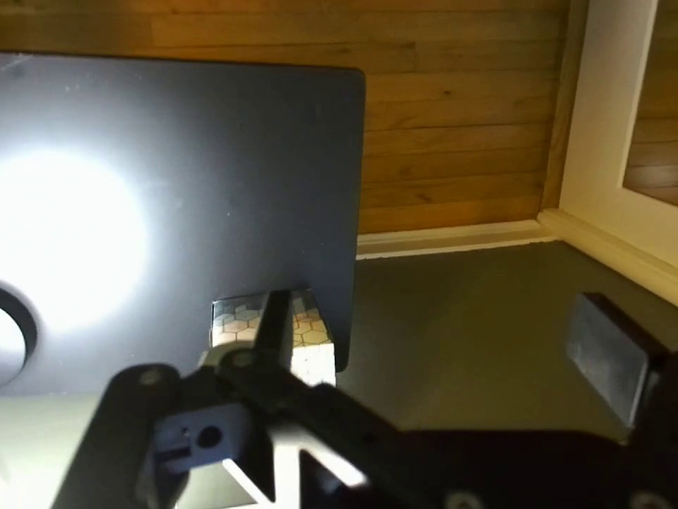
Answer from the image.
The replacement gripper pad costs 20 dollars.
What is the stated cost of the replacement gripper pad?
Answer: The replacement gripper pad costs 20 dollars.
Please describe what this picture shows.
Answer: The picture shows a black gripper over a small box with a hexagonal pattern on a dark, flat surface that reflects a bright light, with wooden planks and pale trim in the background.
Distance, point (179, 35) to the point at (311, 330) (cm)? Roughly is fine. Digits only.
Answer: 90
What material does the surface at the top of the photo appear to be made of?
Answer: Wooden planks
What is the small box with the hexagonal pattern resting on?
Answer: The small patterned box is resting on a dark, flat panel with rounded corners.
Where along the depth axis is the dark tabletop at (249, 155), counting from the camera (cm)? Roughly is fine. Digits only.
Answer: 54
